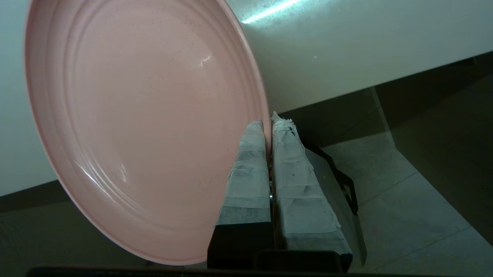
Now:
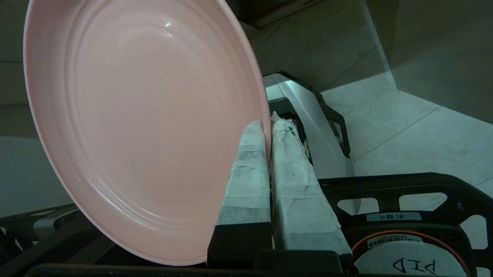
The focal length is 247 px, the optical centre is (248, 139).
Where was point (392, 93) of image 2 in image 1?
[391, 150]
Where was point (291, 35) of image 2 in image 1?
hidden
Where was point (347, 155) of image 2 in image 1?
[355, 212]
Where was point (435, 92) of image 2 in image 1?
[445, 191]
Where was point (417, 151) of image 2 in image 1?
[412, 199]
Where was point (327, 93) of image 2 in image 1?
[332, 147]
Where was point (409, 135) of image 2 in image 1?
[406, 186]
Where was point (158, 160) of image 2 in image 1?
out of view
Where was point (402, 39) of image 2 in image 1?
[412, 132]
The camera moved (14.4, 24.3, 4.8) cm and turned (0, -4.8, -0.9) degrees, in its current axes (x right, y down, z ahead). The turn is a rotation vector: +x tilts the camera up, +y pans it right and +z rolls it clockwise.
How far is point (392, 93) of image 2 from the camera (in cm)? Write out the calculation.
Same point in image 1: (391, 150)
Lens distortion: small
Without the rotation = (391, 150) rotated by (0, 4.8, 0.9) degrees = (420, 153)
Shift in y = 153 − 93 = 60 px
Pixels from centre = 153 − 139 = 14 px
Depth = (focal length × move down − pixels from centre × move ahead) ÷ shift = (247 × 24.3 − 14 × 4.8) ÷ 60 = (6002.1 − 67.2) ÷ 60 = 5934.9 ÷ 60 = 98.9 cm
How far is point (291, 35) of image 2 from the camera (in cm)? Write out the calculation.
Same point in image 1: hidden, so can't triangulate
Estimated depth ≈ 104.8 cm
